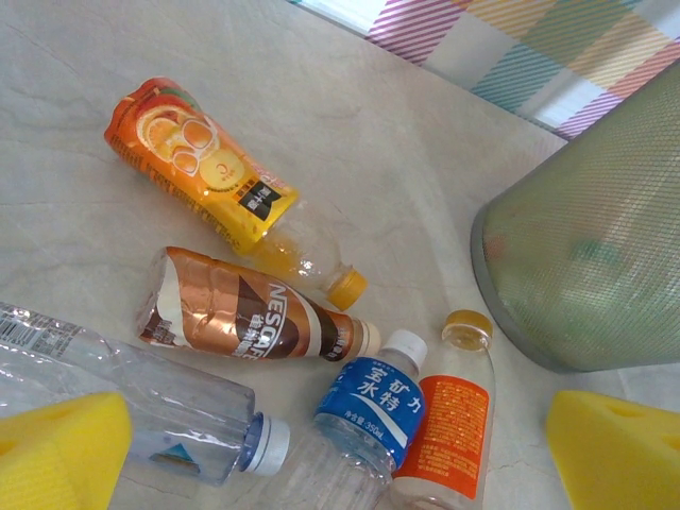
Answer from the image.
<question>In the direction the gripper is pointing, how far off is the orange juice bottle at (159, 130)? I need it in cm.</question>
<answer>20.4 cm</answer>
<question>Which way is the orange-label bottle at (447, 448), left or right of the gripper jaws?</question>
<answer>right</answer>
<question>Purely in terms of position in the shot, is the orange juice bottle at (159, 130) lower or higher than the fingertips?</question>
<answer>higher</answer>
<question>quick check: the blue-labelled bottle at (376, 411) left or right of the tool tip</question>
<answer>right</answer>
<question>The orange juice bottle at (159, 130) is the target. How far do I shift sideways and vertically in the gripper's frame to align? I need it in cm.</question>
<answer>left: 11.1 cm / up: 2.9 cm</answer>
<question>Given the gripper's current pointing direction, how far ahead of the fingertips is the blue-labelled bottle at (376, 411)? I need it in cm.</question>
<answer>11.6 cm</answer>
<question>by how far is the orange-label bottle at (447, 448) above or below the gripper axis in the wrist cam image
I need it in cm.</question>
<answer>down: 15.7 cm</answer>
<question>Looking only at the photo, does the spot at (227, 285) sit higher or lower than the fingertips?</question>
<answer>higher</answer>
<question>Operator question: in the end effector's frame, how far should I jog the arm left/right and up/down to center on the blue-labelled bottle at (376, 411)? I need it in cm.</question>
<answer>right: 2.5 cm / down: 12.1 cm</answer>
